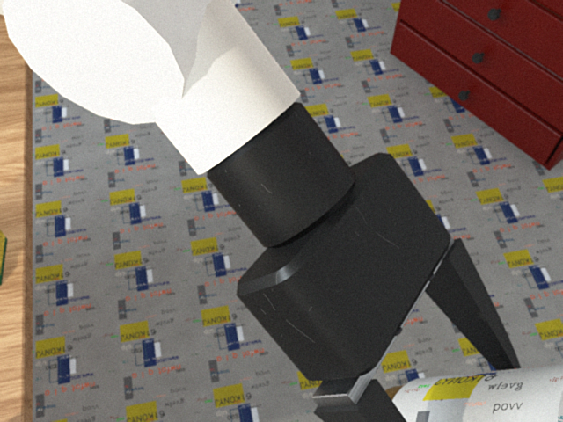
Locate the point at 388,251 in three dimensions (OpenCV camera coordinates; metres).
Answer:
(0.044, 0.016, 0.257)

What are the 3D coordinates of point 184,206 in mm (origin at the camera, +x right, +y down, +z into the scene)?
(-241, -12, 1560)

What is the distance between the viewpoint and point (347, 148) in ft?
5.451

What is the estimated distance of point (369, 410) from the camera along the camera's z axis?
239 mm

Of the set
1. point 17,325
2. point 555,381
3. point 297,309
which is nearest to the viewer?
point 297,309

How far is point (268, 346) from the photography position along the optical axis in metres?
1.369

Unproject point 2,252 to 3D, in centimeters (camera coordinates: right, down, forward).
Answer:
(-31.4, 4.7, 70.7)

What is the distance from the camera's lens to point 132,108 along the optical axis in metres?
0.245

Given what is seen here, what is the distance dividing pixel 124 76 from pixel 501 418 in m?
0.202

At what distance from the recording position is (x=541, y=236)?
1.523 meters

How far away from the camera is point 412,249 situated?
0.266 meters

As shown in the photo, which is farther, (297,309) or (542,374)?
(542,374)

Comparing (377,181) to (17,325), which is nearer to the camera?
(377,181)

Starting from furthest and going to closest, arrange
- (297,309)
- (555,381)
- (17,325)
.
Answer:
(17,325), (555,381), (297,309)

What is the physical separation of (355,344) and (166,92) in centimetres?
11.6

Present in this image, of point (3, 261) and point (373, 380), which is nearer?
point (373, 380)

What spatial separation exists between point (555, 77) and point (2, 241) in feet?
4.058

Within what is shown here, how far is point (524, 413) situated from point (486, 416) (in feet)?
0.059

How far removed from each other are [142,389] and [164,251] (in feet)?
1.078

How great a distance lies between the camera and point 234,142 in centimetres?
23.3

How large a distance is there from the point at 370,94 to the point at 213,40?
1582mm

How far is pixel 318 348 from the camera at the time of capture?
0.787ft

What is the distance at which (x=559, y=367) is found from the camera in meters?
0.265
